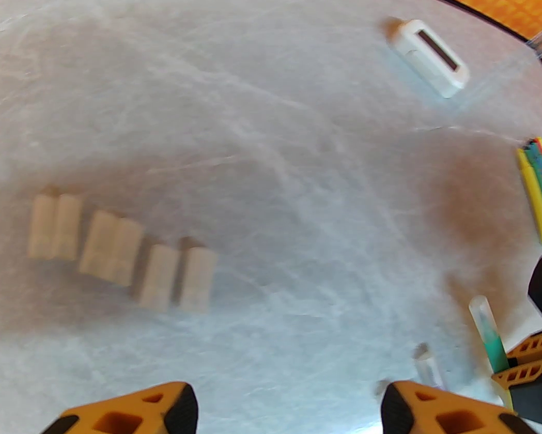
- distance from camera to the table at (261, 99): 24.2 cm
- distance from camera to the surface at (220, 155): 22.0 cm
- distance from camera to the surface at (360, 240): 23.4 cm
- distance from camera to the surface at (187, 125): 22.0 cm
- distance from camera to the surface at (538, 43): 52.0 cm
